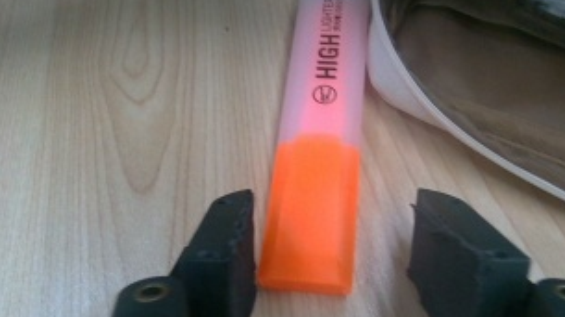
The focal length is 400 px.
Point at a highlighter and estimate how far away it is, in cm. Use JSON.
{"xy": [306, 264], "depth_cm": 10.3}
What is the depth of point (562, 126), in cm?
12.8
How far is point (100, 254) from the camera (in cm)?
11.8
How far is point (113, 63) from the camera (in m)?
0.154
